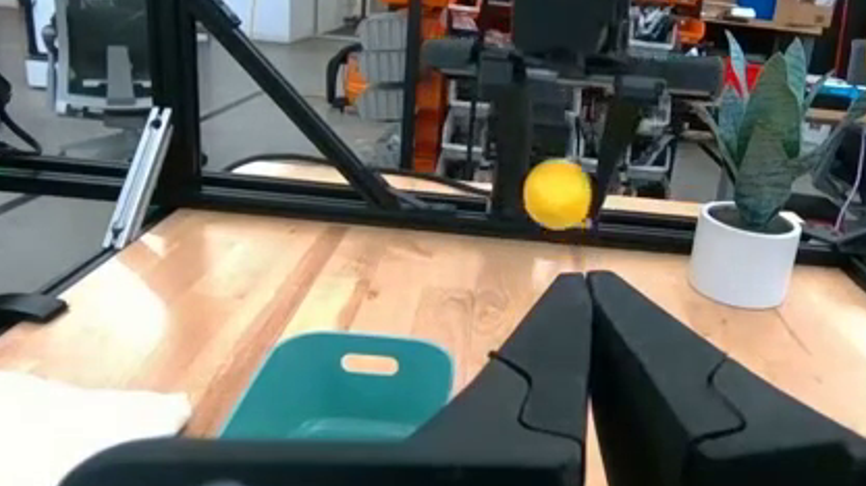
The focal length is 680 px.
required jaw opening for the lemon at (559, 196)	0.04 metres.
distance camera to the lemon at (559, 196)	0.40 metres.
